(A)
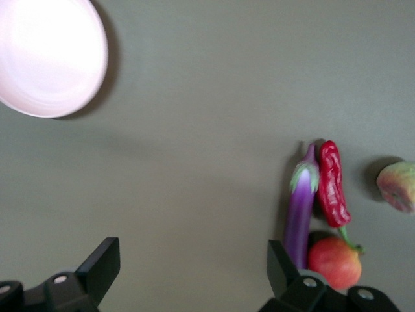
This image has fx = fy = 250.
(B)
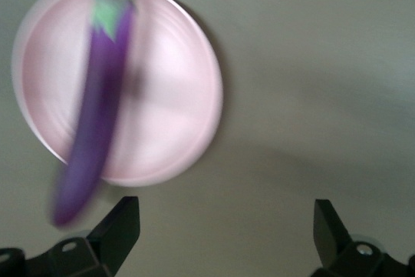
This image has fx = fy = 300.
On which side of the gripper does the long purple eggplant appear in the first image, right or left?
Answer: right
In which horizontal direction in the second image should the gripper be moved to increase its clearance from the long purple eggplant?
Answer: right
